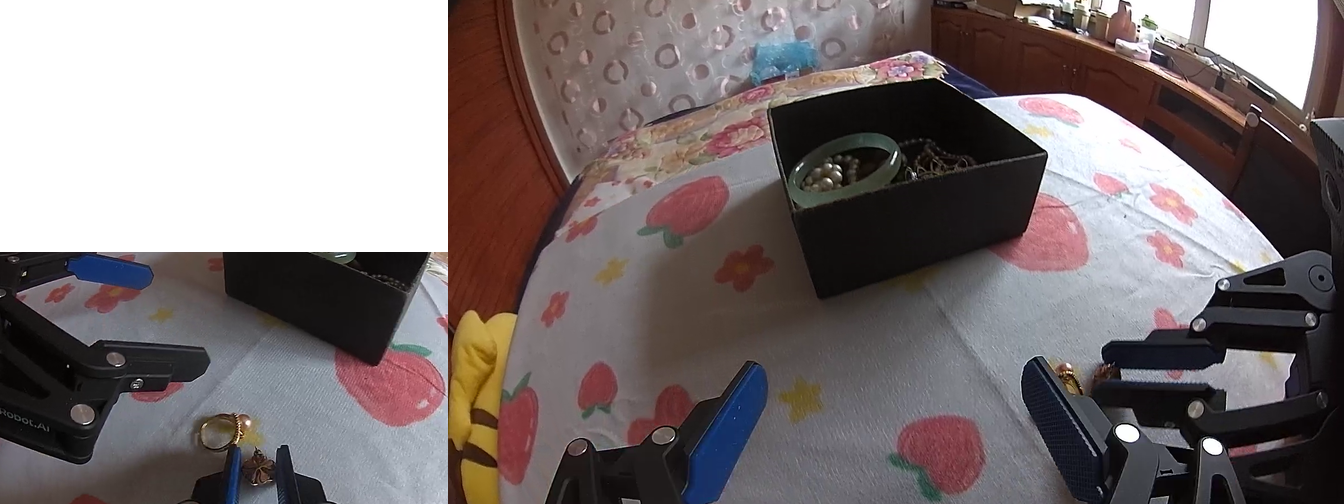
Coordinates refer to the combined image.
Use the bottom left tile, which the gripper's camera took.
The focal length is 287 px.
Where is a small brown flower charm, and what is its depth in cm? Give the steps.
Location: (259, 471)
Edges: (249, 482), (268, 458)
Apparent size = √((268 − 249)² + (482 − 458)²) = 31 px
Actual size ≈ 1.4 cm
Distance from the camera = focal length × actual size ÷ apparent size = 287 × 1.4 ÷ 31 = 13.0 cm
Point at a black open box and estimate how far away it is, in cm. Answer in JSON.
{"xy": [320, 303], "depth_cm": 16.5}
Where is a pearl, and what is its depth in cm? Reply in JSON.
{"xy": [222, 431], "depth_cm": 13.9}
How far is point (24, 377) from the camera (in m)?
0.063
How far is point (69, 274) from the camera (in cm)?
13.3
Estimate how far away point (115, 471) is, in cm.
12.3
